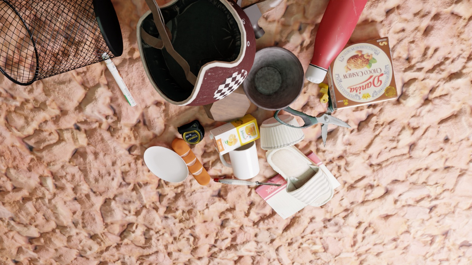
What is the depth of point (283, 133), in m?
0.831
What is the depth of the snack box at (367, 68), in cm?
79.4
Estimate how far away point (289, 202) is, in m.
0.999
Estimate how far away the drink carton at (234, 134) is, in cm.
87.4
